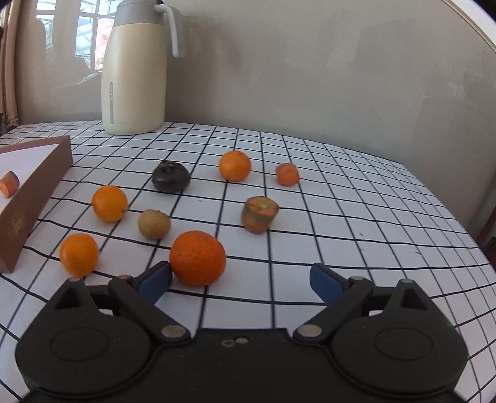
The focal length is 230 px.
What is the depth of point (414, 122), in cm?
45.8
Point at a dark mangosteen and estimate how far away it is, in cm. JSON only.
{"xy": [171, 177], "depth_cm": 23.6}
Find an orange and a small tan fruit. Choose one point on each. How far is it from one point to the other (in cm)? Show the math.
Orange: at (197, 256), depth: about 12.6 cm
Small tan fruit: at (154, 224), depth: about 17.4 cm
Difference across the image: about 4.7 cm
Depth difference = 17.4 - 12.6 = 4.8 cm
Straight-line distance = sqrt(difference across the image^2 + depth difference^2) = sqrt(4.7^2 + 4.8^2) = 6.7 cm
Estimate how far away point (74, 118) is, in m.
0.483
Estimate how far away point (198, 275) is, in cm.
12.8
